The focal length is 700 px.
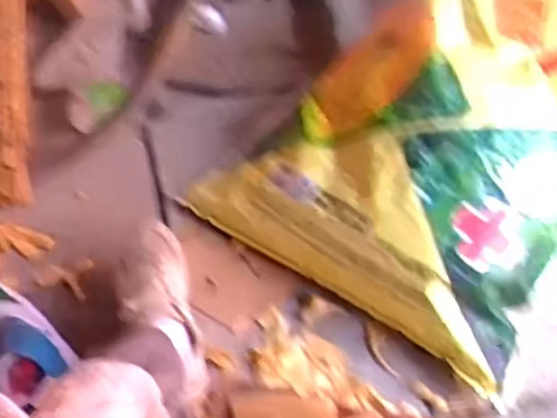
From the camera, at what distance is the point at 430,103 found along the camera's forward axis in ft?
2.97

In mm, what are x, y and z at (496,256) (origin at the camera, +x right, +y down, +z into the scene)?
(250, 60, 890)

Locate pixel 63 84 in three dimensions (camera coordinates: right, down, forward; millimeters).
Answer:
(-347, -199, 1100)

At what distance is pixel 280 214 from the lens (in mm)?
960

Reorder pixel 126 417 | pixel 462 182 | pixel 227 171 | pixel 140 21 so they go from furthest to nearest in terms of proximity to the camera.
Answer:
1. pixel 140 21
2. pixel 227 171
3. pixel 462 182
4. pixel 126 417

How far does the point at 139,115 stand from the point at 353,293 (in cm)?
42.0

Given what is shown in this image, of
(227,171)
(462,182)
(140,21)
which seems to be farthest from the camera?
(140,21)

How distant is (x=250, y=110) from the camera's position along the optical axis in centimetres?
106.9

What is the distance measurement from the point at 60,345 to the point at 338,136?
0.46 m

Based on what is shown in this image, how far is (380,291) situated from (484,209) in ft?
0.52

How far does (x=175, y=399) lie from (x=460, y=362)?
1.203 feet

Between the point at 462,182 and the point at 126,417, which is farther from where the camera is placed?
the point at 462,182

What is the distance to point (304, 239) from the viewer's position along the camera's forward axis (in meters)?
0.95

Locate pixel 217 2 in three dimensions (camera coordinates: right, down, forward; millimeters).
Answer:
(-116, -362, 1278)

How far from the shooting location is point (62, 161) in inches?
41.23

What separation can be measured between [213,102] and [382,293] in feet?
1.29

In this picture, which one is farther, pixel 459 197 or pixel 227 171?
pixel 227 171

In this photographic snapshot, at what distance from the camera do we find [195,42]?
124.1 centimetres

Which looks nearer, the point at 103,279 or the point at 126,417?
the point at 126,417

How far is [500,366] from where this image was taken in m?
0.92

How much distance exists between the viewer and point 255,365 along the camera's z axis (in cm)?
90.9

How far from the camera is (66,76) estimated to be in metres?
1.10

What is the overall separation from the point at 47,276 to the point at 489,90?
0.61 meters
